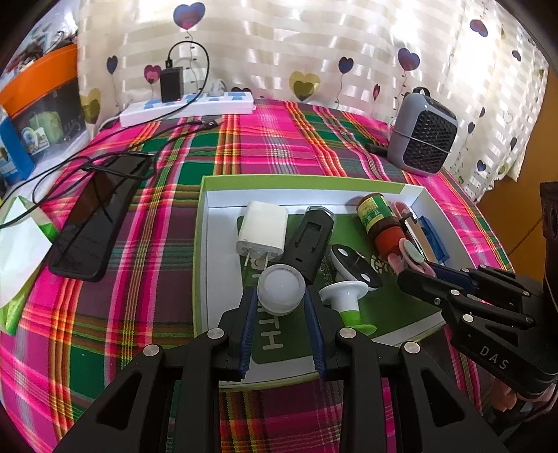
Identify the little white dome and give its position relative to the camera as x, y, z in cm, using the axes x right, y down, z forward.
[0.2, 2.8, 11.8]

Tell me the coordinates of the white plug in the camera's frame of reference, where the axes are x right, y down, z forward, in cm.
[-1.1, -0.5, 14.9]

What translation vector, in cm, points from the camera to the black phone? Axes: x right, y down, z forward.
[-17.7, -2.3, 14.8]

